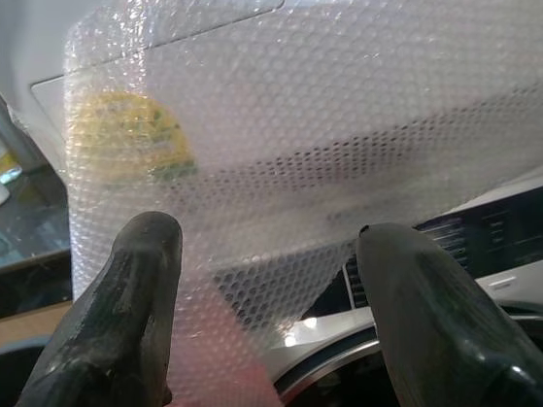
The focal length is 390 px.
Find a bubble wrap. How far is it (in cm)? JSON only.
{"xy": [285, 105], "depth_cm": 26.2}
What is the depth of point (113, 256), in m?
0.077
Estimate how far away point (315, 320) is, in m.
0.403
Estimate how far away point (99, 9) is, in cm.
22.9
